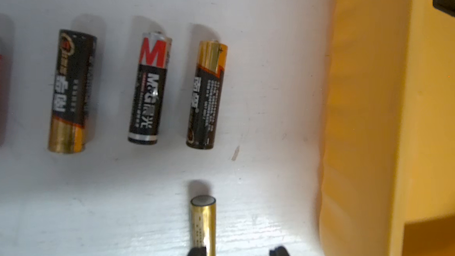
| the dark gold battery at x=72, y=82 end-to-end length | 4.8 centimetres. |
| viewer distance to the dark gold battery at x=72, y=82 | 10.9 centimetres. |
